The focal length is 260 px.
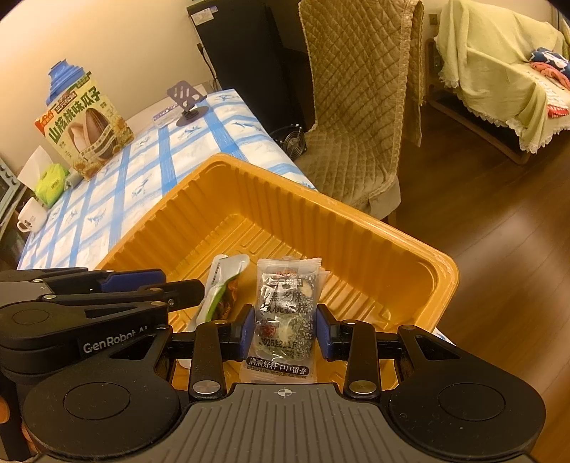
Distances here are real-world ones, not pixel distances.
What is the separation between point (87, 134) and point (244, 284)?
620 millimetres

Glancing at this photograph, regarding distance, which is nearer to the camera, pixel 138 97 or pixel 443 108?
pixel 138 97

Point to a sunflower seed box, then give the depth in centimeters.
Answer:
(87, 128), 49.1 centimeters

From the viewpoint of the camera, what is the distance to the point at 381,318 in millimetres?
198

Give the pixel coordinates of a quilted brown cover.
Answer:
(359, 107)

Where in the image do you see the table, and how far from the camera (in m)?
(149, 178), 0.435 m

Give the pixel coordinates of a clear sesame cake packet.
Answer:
(286, 313)

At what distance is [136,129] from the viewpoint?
2.146 feet

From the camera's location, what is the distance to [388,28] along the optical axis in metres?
0.407

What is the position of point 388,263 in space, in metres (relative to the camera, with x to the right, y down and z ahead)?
(0.072, 0.012, 0.175)

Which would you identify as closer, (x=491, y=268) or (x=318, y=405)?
(x=318, y=405)

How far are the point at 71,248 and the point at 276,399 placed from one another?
545 millimetres

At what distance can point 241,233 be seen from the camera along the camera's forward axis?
0.956 ft

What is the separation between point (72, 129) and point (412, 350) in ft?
2.504

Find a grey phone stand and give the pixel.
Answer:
(187, 103)

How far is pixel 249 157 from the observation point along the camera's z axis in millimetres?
372

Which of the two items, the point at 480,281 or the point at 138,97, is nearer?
the point at 480,281

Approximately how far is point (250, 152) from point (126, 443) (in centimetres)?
38.9

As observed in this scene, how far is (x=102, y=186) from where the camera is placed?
0.502 metres

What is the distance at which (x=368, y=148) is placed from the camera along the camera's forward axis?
0.760 metres

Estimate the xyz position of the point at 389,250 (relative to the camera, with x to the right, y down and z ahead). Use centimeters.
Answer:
(7.0, 0.3, 16.7)

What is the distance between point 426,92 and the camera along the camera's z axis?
1523 millimetres
